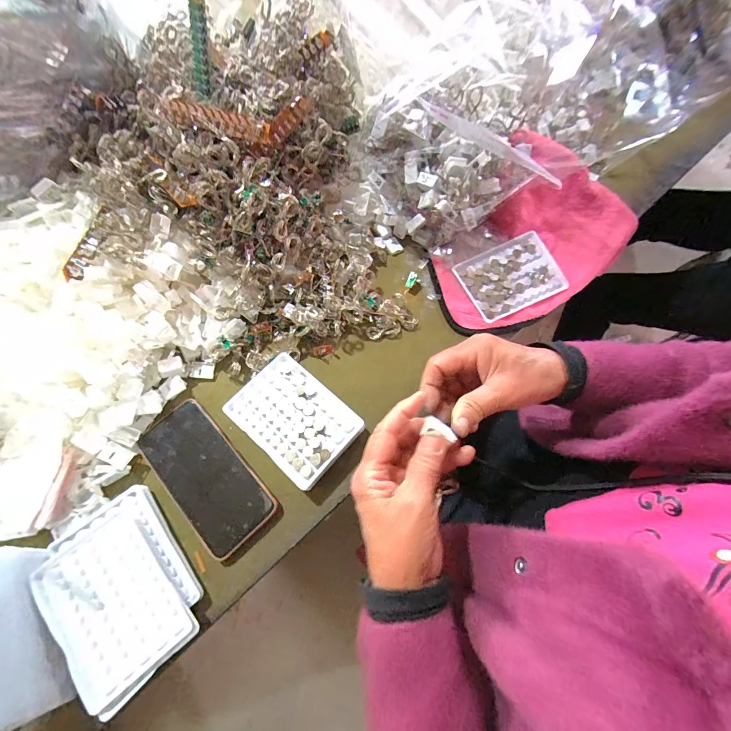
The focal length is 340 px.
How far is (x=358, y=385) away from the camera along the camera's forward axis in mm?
423

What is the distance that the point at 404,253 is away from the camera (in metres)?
0.489

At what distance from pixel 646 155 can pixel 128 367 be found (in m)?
0.779

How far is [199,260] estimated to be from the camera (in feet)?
1.326

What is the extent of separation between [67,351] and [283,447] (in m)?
0.248

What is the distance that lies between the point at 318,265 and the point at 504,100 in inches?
17.36

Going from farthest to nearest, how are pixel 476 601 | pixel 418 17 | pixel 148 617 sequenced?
pixel 418 17, pixel 148 617, pixel 476 601

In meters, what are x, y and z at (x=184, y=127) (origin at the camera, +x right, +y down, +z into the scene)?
(-0.209, -0.277, 0.395)

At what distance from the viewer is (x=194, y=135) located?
0.398 metres

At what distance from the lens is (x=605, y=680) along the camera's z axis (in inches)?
6.35

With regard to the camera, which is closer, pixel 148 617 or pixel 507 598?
pixel 507 598

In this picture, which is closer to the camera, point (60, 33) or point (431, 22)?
point (60, 33)

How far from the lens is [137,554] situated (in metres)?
0.324

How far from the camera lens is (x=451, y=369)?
313 millimetres

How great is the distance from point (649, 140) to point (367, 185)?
438mm

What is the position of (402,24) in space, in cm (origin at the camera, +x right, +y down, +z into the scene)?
(5.6, -50.9, 50.5)

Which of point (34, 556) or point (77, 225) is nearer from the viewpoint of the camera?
point (34, 556)

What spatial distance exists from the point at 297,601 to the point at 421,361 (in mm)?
876

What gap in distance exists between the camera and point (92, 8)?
1.286 feet

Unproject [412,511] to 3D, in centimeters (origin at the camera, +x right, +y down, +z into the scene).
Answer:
(3.3, 10.1, 23.7)

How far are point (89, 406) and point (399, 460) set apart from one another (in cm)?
33.1

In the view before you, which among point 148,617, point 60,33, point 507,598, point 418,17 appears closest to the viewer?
point 507,598

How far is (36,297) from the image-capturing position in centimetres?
36.1
